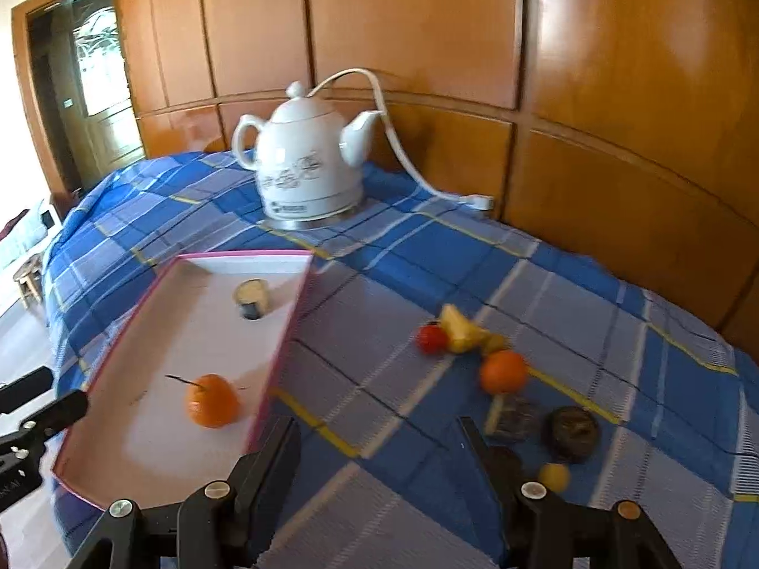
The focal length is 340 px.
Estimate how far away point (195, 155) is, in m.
0.77
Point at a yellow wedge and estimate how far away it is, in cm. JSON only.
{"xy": [460, 327], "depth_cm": 28.4}
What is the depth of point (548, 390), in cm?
26.9
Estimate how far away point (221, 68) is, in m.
0.59
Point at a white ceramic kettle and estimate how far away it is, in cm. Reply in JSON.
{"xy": [307, 166], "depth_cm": 38.2}
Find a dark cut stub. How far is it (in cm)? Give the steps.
Location: (251, 300)
Opposite edges: (237, 306), (269, 291)
Size in pixels = sqrt((269 - 237)^2 + (306 - 291)^2) = 35 px
Physical size: about 3.4 cm
Distance from the camera = focal length * physical size / size in pixels = 340 * 3.4 / 35 = 33.0 cm
